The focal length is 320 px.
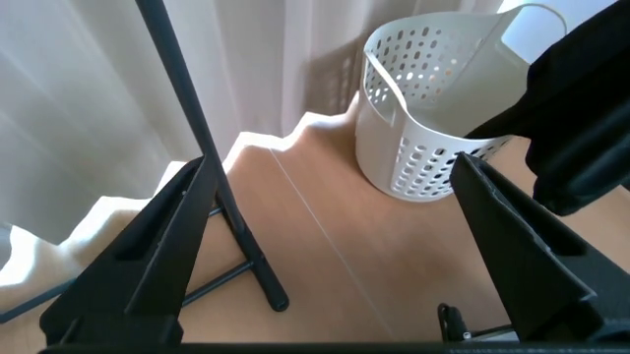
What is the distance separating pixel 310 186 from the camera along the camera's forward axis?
86.7 centimetres

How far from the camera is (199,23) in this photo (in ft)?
1.904

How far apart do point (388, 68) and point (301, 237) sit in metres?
0.491

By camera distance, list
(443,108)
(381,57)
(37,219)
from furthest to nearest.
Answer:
(443,108) → (381,57) → (37,219)

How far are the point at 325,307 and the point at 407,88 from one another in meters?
0.631

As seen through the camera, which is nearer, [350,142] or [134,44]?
[134,44]

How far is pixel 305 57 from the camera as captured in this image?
76.8 centimetres

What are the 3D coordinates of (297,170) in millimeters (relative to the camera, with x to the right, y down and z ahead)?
(-40, -15, 892)

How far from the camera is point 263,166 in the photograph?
2.938 ft

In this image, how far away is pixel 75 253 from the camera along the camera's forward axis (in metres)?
0.745

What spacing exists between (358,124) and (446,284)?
431 millimetres

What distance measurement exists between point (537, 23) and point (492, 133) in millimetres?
315

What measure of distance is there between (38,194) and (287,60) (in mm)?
567

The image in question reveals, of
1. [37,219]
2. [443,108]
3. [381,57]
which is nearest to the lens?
[37,219]

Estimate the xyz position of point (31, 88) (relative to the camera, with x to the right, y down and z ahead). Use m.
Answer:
(-0.408, -0.126, 0.463)

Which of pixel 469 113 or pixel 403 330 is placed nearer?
pixel 403 330

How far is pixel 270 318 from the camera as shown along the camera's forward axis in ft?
2.271

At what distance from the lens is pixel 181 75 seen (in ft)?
1.152

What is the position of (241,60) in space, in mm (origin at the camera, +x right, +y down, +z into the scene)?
(-153, -251, 699)

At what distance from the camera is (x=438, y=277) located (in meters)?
0.754

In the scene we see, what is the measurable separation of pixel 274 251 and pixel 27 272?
555 millimetres

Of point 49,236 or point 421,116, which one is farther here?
point 421,116

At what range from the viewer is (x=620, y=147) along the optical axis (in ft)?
1.406
